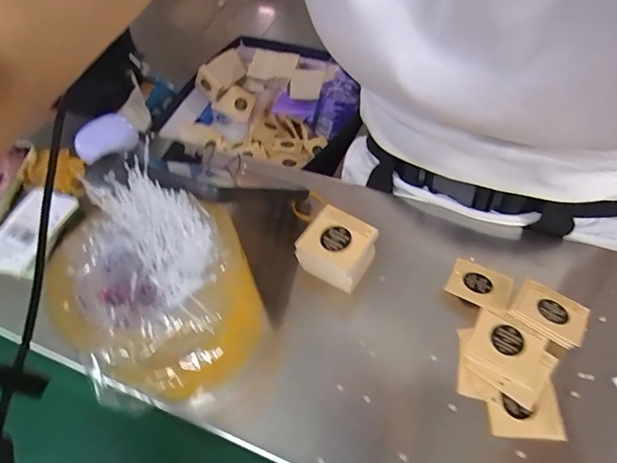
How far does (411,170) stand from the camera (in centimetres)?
37.5

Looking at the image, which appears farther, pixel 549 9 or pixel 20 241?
pixel 20 241

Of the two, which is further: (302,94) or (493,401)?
(302,94)

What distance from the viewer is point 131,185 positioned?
0.723 feet

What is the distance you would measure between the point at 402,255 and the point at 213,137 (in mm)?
432

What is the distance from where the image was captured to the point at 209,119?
2.551 ft

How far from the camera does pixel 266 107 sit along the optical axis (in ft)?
2.498

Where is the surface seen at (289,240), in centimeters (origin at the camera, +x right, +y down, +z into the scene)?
(-1.9, 0.9, 41.1)

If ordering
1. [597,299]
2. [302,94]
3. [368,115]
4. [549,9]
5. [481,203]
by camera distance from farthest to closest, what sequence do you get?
[302,94]
[597,299]
[368,115]
[481,203]
[549,9]

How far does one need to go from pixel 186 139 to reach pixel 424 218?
50.3cm

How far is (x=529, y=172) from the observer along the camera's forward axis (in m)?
0.297

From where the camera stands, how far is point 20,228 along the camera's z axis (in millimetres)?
371

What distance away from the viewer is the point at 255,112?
0.741m

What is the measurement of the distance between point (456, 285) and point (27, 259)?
14.28 inches

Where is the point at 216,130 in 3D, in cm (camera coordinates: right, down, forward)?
(-16.3, -17.9, 73.4)

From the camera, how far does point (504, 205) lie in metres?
0.343

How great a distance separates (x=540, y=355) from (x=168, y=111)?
644 mm

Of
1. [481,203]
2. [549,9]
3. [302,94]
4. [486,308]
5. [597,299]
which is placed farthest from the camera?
[302,94]

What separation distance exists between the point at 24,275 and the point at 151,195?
0.724ft

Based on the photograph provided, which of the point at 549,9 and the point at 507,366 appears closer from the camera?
the point at 549,9

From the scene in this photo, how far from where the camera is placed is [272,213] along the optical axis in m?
0.400

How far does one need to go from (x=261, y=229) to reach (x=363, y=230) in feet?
0.448

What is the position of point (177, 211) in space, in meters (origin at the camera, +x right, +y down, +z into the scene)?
(-0.071, -0.011, 0.223)
